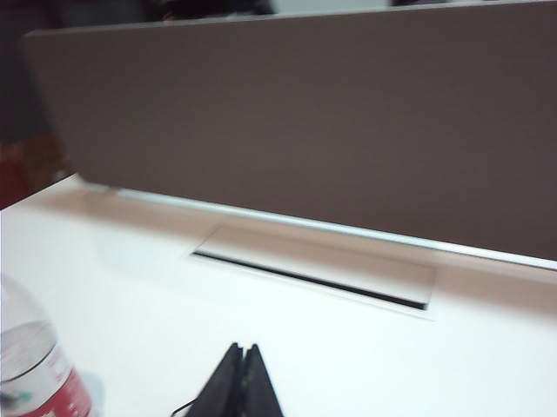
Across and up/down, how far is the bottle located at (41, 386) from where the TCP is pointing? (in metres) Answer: Left 0.186 m and down 0.204 m.
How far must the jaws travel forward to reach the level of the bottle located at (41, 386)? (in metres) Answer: 0.128 m.
